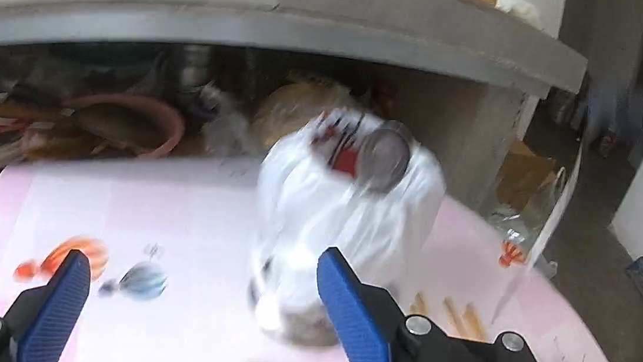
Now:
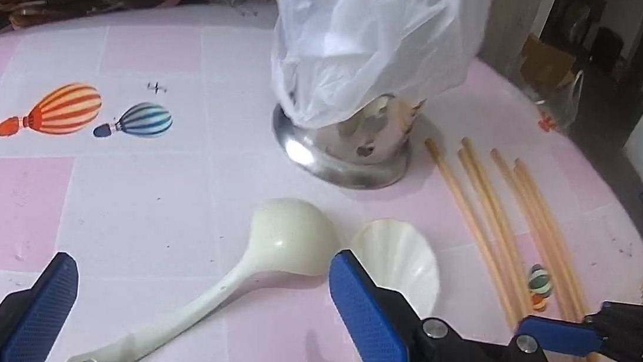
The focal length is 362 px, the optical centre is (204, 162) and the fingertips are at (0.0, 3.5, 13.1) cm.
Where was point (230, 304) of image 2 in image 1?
out of view
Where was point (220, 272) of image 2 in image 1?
out of view
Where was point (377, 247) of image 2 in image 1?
out of view
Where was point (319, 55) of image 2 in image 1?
[288, 261]
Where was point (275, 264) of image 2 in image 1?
out of view
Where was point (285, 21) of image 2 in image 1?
[264, 222]
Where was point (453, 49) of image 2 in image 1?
[395, 265]
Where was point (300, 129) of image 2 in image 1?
[269, 299]
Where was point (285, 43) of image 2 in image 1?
[263, 237]
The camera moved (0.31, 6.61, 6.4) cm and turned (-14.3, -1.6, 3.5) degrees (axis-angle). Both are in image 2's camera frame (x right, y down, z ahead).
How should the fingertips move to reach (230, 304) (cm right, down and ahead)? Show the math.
In image 1: out of view, so can't triangulate
Depth ≈ 18.5 cm
Right of the camera ≈ 1.4 cm
Down from the camera ≈ 7.7 cm
From the fingertips = (right, down, depth) - fingertips = (1.4, 7.7, 18.5) - (0.0, 3.5, 13.1) = (1.4, 4.2, 5.4) cm
Between the fingers? no
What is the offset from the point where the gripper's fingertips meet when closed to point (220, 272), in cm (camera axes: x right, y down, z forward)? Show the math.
In image 1: out of view, so can't triangulate
Depth ≈ 19.8 cm
Right of the camera ≈ 0.9 cm
Down from the camera ≈ 6.2 cm
From the fingertips = (right, down, depth) - fingertips = (0.9, 6.2, 19.8) - (0.0, 3.5, 13.1) = (0.9, 2.7, 6.7) cm
Between the fingers? no
